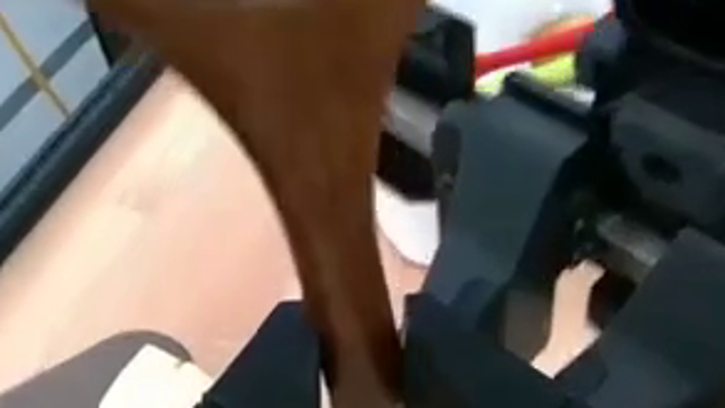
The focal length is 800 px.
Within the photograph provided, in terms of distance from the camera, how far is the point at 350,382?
10.4 cm

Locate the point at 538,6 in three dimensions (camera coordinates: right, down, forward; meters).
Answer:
(0.097, -0.111, 0.458)

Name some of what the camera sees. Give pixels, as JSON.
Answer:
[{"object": "brown wooden spoon", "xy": [303, 8]}]

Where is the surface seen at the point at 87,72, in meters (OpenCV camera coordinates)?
(-0.716, -0.341, 2.019)

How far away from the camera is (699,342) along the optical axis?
12.7 cm

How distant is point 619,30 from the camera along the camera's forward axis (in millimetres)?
155

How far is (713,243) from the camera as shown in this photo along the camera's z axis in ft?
0.43

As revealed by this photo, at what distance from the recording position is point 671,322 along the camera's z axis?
0.427ft

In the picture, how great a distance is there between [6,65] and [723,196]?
87.82 inches

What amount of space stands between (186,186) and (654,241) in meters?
0.33

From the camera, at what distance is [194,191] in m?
0.44

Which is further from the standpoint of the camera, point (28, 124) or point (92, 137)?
point (28, 124)

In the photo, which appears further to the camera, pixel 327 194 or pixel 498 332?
pixel 498 332

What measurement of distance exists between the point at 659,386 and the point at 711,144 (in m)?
0.04

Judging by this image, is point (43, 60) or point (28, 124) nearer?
point (28, 124)

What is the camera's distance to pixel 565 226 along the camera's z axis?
15.7 cm

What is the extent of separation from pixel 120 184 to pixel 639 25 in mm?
362

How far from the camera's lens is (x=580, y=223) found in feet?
0.53
